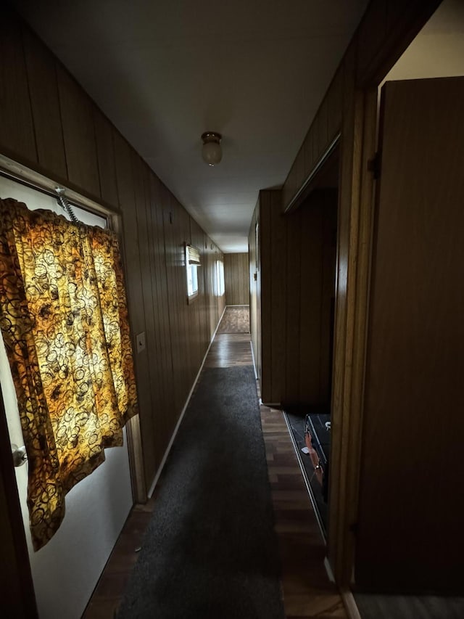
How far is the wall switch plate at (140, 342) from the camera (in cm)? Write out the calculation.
Endpoints: (140, 333), (141, 352)
Real size ≈ 13.1 cm
Size in the image = √((141 − 140)² + (352 − 333)²) = 19 px
Focal length ≈ 240 px
Distance = focal length × real size / size in the image = 240 × 13.1 / 19 = 165.5 cm
